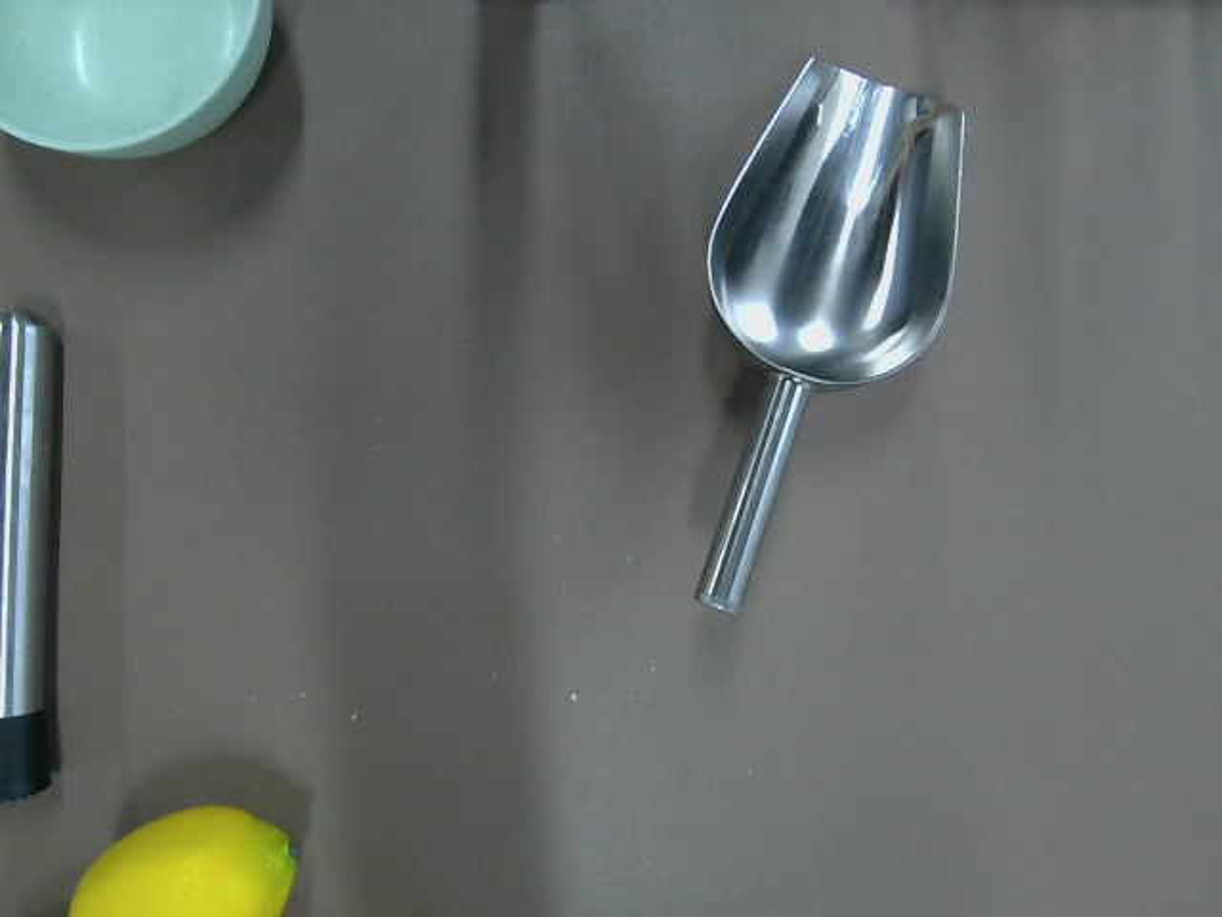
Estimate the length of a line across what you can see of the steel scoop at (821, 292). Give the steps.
Real span ≈ 23.3 cm
Edges: (716, 608), (890, 86)
Span in pixels = sqrt((890 - 716)^2 + (608 - 86)^2) = 550 px
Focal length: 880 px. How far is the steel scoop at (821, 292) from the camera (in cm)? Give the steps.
Depth = focal length * real span / span in pixels = 880 * 23.3 / 550 = 37.3 cm
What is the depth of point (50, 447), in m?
0.39
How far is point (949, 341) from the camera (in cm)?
38.5
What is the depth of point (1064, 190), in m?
0.38
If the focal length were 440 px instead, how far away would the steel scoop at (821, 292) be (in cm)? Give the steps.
Depth = focal length * real span / span in pixels = 440 * 23.3 / 550 = 18.6 cm
